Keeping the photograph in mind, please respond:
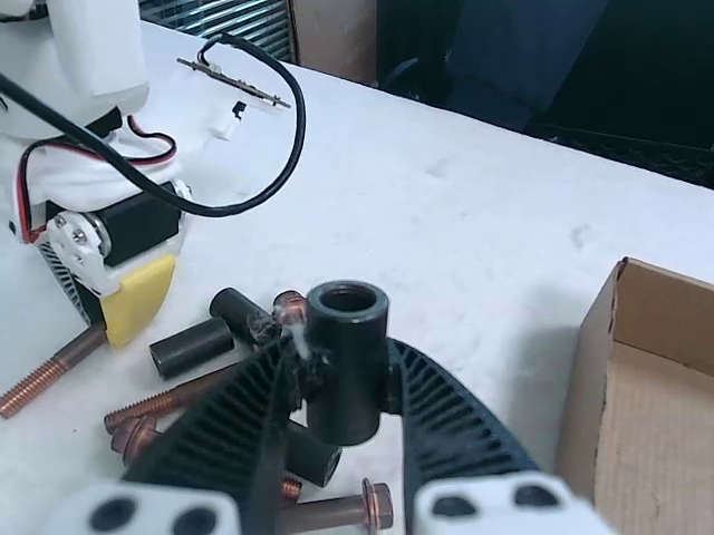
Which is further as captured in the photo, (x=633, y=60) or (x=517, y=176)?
(x=633, y=60)

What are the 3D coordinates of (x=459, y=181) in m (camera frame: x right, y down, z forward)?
(0.065, -0.062, 0.358)

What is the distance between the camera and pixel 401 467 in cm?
20.6

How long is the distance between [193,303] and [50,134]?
11.4cm

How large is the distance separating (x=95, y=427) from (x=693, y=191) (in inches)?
15.98

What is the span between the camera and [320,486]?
190 millimetres

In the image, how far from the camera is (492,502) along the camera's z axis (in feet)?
0.246

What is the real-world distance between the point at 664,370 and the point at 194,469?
239 mm

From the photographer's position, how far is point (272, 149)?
1.213 ft

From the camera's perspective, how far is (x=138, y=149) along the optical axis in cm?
19.9

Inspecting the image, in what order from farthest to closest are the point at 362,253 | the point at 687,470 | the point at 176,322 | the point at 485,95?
the point at 485,95 > the point at 362,253 > the point at 176,322 > the point at 687,470

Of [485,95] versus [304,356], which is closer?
[304,356]

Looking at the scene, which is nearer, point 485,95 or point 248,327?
point 248,327

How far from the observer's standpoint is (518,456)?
0.087 metres

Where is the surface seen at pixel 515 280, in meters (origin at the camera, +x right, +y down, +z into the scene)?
(0.085, 0.007, 0.288)

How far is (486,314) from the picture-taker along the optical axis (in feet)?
0.878

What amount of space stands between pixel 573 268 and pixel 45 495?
281 millimetres

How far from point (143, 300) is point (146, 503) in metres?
0.147

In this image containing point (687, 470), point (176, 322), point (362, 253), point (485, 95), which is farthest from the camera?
point (485, 95)

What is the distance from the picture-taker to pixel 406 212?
0.326 meters

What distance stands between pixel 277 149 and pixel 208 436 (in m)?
0.305

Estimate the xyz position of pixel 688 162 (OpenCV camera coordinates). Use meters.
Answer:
(0.362, -0.119, 0.568)

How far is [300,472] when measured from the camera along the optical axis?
0.191 meters
